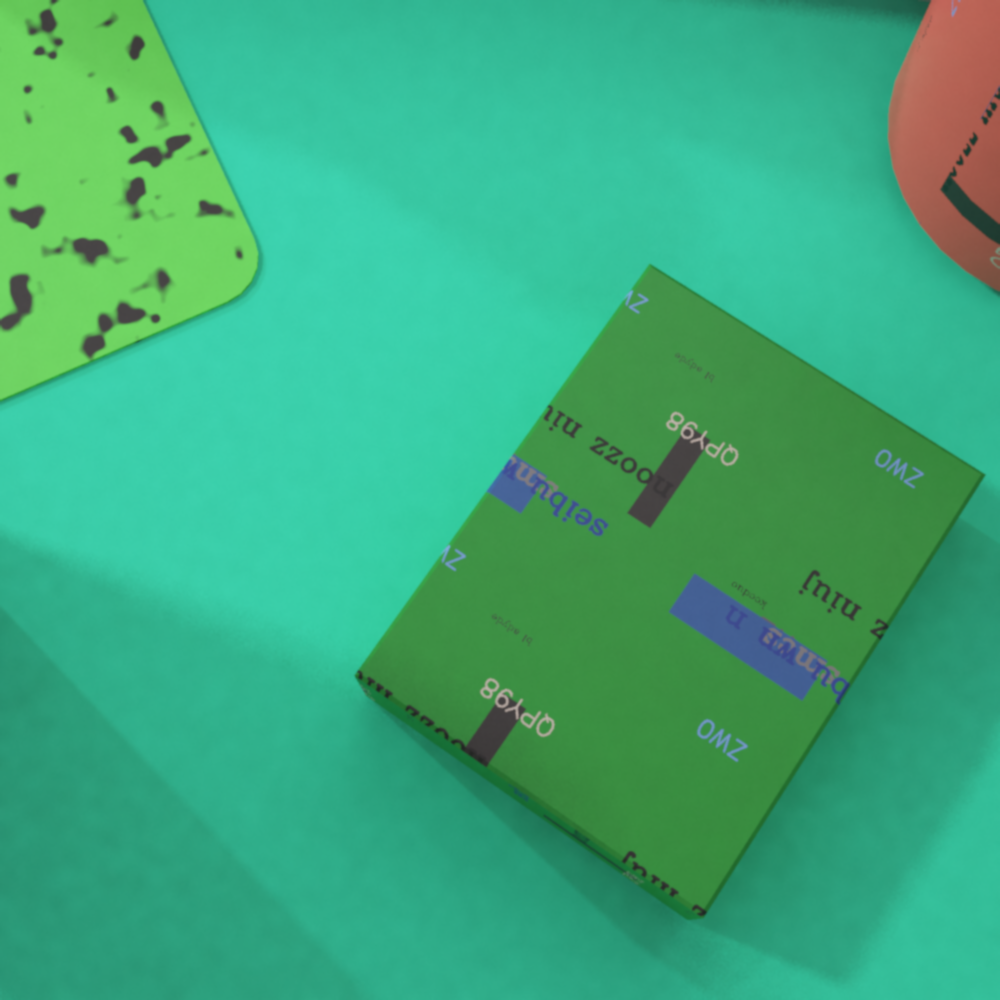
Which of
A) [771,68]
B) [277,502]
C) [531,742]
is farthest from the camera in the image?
[771,68]

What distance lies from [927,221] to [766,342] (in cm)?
5.0

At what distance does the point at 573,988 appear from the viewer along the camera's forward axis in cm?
29.0

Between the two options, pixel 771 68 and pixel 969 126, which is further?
pixel 771 68

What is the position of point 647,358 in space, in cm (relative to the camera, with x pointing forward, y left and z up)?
(29.3, -2.7, 2.5)

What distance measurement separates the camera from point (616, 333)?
295 mm

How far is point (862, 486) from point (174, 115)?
6.23 inches

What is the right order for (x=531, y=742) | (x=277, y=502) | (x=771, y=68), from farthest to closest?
1. (x=771, y=68)
2. (x=277, y=502)
3. (x=531, y=742)

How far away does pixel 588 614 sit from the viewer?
0.923 feet

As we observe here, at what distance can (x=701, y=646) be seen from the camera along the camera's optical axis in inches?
11.01

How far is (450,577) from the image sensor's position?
11.14 inches

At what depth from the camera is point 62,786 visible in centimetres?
29.9

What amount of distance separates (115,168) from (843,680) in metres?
0.176

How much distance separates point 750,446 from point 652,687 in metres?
0.047

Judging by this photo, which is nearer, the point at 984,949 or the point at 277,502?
the point at 984,949

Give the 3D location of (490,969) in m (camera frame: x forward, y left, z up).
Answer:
(0.291, 0.002, -0.084)

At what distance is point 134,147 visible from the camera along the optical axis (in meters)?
0.332

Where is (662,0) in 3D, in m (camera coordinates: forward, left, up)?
(0.341, -0.034, 0.105)

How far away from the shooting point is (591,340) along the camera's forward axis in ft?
1.056

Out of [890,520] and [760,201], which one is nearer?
[890,520]

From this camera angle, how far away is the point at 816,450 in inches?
11.37

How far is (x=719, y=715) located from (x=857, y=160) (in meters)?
0.124

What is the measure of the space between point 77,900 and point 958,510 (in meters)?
0.172
